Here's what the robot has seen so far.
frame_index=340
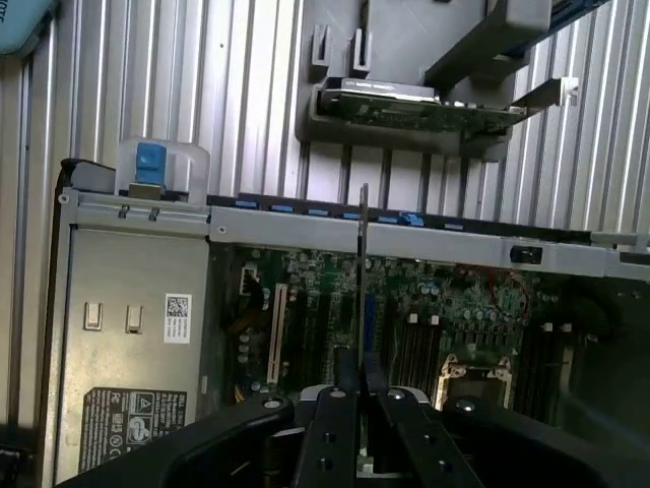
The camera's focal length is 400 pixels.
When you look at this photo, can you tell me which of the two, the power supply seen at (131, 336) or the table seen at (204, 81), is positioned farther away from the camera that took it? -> the table
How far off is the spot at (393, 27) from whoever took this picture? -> approx. 36.5 cm
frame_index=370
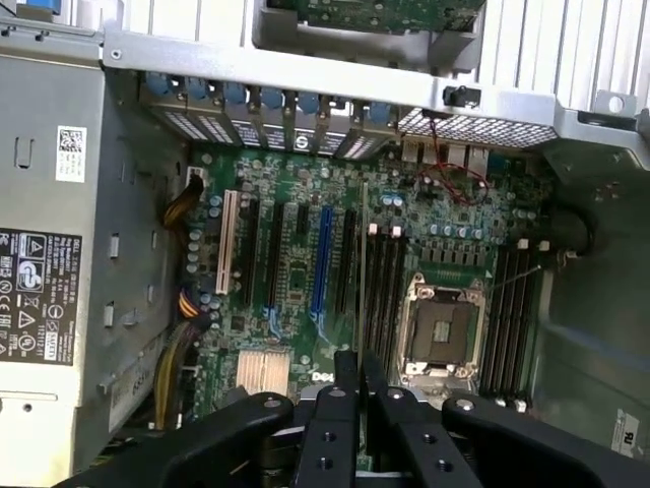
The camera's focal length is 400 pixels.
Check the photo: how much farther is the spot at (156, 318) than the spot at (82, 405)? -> approx. 10.5 cm
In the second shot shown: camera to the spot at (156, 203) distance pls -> approx. 28.4 cm
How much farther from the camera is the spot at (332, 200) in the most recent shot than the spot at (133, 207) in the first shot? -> 15.5 cm
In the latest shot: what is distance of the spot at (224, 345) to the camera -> approx. 35.1 cm
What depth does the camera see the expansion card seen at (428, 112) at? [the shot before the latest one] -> approx. 31.4 cm
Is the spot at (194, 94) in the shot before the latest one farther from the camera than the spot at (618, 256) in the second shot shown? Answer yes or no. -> yes
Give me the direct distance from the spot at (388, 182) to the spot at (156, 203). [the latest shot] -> approx. 19.2 cm
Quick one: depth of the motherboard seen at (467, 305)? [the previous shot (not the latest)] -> approx. 38.6 cm
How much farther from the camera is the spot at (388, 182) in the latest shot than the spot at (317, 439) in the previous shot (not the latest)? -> 27.0 cm
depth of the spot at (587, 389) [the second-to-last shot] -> approx. 37.8 cm
